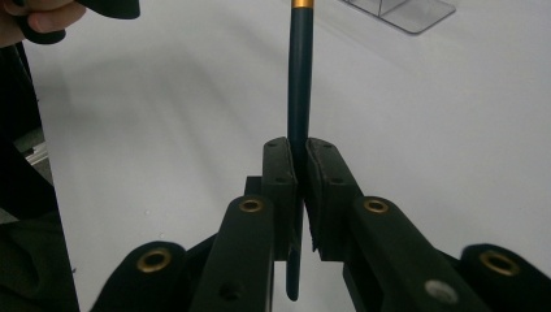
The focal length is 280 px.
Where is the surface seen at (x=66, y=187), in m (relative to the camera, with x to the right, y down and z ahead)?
(-0.155, 0.024, 0.209)

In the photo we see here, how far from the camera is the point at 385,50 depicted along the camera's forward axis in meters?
0.245

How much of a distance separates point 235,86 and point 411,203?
0.165m

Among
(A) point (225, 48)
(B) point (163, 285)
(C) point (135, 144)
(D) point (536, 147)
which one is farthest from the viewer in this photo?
(A) point (225, 48)

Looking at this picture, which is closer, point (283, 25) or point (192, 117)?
point (192, 117)

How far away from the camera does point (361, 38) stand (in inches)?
10.17

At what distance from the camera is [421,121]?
0.197 metres

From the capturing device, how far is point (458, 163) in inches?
6.93

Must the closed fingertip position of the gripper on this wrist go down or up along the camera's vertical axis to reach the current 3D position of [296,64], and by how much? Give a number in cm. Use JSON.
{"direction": "up", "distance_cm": 3.3}

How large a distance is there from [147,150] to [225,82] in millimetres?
88

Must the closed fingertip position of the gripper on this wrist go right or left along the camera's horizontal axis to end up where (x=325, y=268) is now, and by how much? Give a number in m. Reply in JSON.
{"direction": "right", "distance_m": 0.019}

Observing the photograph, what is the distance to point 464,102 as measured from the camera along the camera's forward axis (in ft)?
0.660

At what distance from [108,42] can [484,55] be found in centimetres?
36.6

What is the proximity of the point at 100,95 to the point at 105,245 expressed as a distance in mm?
151

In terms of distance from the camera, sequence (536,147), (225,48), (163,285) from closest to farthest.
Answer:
(163,285) → (536,147) → (225,48)

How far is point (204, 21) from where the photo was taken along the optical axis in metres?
0.312

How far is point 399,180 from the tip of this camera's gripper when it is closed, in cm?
9.4

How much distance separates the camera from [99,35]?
0.323m

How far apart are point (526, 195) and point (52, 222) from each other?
0.426 metres

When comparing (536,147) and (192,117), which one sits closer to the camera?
(536,147)

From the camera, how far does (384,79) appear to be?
0.225m

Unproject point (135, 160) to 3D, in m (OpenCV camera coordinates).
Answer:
(-0.106, 0.004, 0.215)

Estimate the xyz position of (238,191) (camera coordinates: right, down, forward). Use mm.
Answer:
(-24, 24, 187)

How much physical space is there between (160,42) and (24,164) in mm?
283

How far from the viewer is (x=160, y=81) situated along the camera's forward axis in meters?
0.263

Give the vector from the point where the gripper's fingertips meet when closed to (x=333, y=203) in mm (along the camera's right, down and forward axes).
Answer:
(6, 6, -40)

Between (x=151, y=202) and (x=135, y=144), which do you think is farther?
(x=135, y=144)
